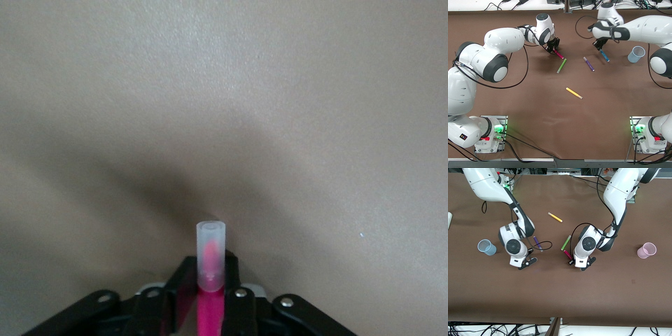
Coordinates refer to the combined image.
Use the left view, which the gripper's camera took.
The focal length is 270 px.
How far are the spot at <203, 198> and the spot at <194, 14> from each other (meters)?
Approx. 0.087 metres.
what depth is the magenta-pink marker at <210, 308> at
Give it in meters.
Approx. 0.142 metres.
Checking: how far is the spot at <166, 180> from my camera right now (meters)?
Approx. 0.138 metres.
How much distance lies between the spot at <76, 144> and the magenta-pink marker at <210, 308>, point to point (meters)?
Approx. 0.108 metres.
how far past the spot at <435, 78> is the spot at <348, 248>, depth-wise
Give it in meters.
Approx. 0.022 metres.
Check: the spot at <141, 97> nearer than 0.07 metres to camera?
No.
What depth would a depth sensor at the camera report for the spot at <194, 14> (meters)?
Approx. 0.120 metres.
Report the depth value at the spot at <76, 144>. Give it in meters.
Approx. 0.130 metres.
